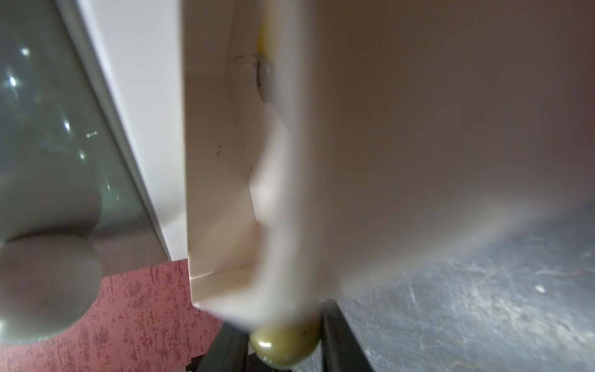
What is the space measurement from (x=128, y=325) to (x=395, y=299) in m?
0.727

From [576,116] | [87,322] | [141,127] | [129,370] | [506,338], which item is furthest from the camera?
[129,370]

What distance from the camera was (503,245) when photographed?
12.7 cm

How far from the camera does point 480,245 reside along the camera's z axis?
13.6 centimetres

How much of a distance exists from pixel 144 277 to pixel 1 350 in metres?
0.300

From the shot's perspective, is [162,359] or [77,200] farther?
[162,359]

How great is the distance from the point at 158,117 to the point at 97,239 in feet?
0.223

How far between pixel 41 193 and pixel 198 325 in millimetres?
797

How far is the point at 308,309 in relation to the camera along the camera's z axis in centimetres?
8.7

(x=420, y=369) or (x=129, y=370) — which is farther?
(x=129, y=370)

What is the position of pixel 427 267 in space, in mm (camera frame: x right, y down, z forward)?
(82, 47, 165)

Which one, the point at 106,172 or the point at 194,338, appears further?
the point at 194,338

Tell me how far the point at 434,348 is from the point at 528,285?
75 millimetres

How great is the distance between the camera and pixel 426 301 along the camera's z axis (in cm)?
17.1

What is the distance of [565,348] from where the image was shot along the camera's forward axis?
113 mm

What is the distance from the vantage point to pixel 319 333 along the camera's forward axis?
8.6 cm

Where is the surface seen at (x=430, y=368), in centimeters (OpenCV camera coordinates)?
(8.6, 11.1, 17.5)

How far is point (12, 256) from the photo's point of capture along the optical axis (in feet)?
0.207

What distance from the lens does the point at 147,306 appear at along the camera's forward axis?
0.658 meters

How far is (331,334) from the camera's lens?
3.08 inches

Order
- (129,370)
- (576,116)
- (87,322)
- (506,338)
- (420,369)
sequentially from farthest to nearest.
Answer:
1. (129,370)
2. (87,322)
3. (420,369)
4. (506,338)
5. (576,116)

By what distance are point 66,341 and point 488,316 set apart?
841 mm

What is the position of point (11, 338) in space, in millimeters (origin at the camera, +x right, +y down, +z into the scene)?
(-76, 38, 63)
